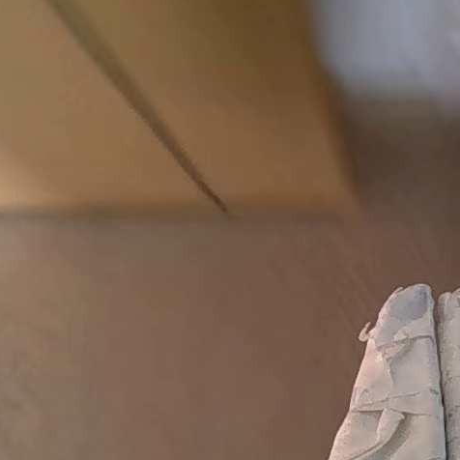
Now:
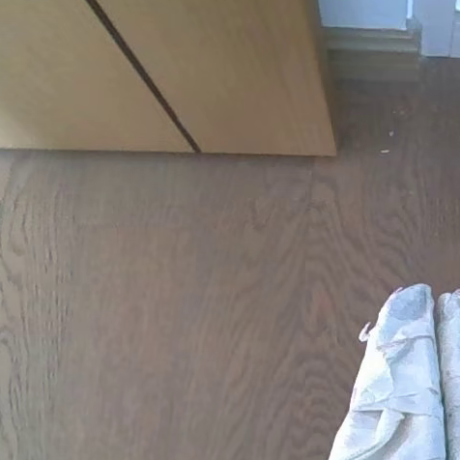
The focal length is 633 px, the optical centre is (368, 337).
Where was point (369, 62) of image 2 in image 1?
[378, 109]
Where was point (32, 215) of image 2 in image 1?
[59, 269]
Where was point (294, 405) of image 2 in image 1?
[317, 445]
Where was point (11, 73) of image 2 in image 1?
[39, 138]
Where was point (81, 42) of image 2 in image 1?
[106, 107]
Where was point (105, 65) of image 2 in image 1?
[129, 127]
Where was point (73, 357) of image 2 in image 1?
[101, 405]
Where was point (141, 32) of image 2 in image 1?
[162, 96]
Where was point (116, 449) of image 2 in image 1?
out of view
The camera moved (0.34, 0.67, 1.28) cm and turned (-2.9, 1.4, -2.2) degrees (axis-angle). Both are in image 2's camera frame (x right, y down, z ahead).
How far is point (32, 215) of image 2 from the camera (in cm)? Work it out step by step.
In image 1: (59, 269)
Lens distortion: small
Without the rotation = (59, 269) rotated by (2.9, -1.4, 2.2) degrees = (41, 223)
Shift in x = 41 − 32 = 9 px, too small to triangulate
Estimated depth ≈ 73.3 cm
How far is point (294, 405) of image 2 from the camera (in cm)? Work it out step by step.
In image 1: (317, 445)
Lens distortion: small
Without the rotation = (317, 445) rotated by (2.9, -1.4, 2.2) degrees = (298, 410)
Shift in y = 410 − 405 = 5 px, too small to triangulate
Estimated depth ≈ 69.1 cm
